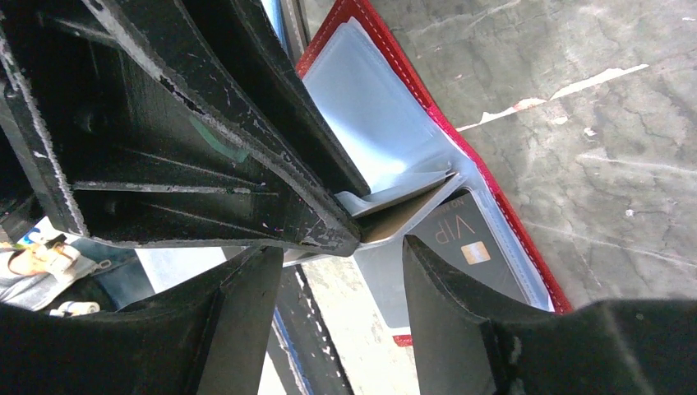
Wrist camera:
Measured against the claw, the red cover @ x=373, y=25 lies right.
The axial distance from the jaws to the red cover is 6.2 cm.
